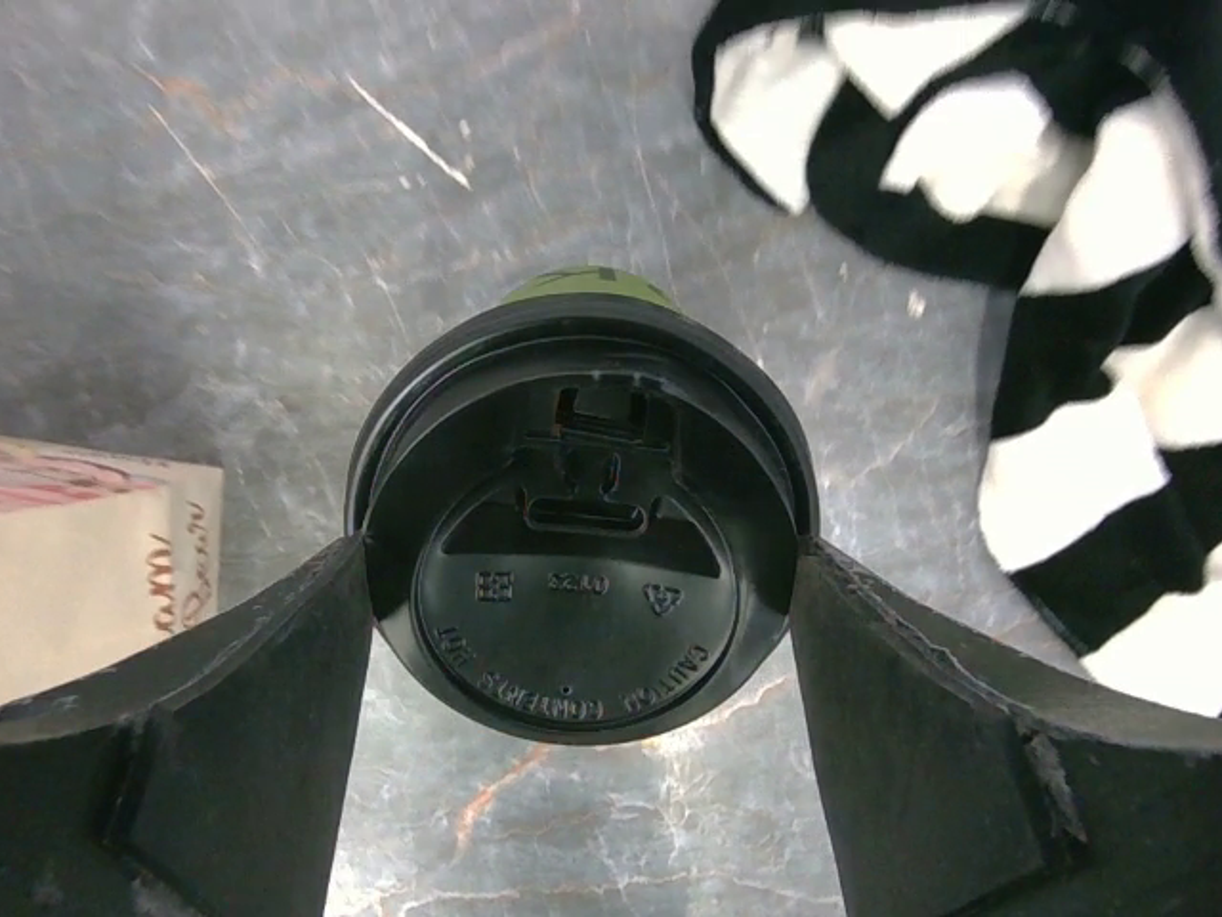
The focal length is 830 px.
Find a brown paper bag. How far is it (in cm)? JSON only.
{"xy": [2, 558], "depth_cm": 25.0}
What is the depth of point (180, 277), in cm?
37.2
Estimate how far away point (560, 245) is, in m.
0.361
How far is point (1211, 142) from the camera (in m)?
0.252
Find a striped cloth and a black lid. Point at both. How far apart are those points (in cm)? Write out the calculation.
Striped cloth: at (1121, 157), depth ≈ 27.2 cm
Black lid: at (581, 476), depth ≈ 13.9 cm
Offset across the image ≈ 20.6 cm
Depth offset = 27.2 - 13.9 = 13.3 cm
Straight-line distance = sqrt(offset across the image^2 + depth offset^2) = sqrt(20.6^2 + 13.3^2) = 24.5 cm
